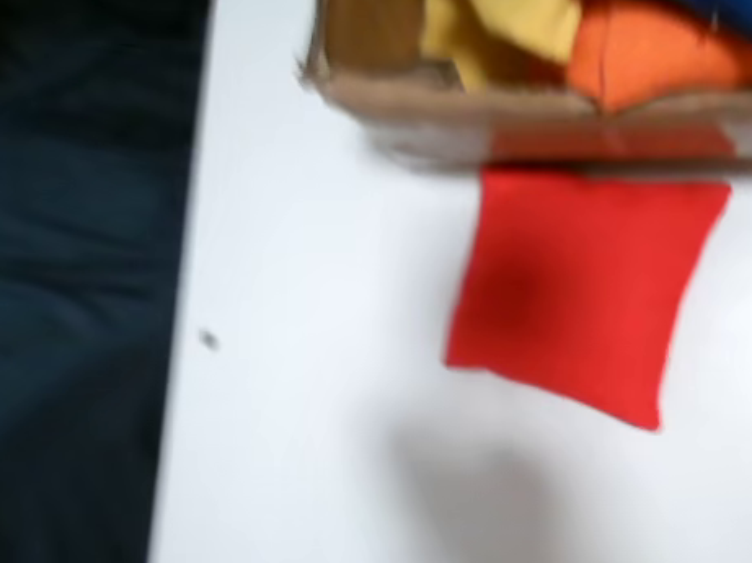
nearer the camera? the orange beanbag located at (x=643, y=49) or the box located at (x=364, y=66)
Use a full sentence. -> In the depth comparison of the orange beanbag located at (x=643, y=49) and the box located at (x=364, y=66), the closer one is the orange beanbag.
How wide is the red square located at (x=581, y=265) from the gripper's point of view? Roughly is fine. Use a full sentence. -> The red square located at (x=581, y=265) is approximately 7 centimeters in width.
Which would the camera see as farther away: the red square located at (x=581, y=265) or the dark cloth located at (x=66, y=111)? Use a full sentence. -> Between the dark cloth located at (x=66, y=111) and the red square located at (x=581, y=265), the one that lies farther from the camera is the dark cloth.
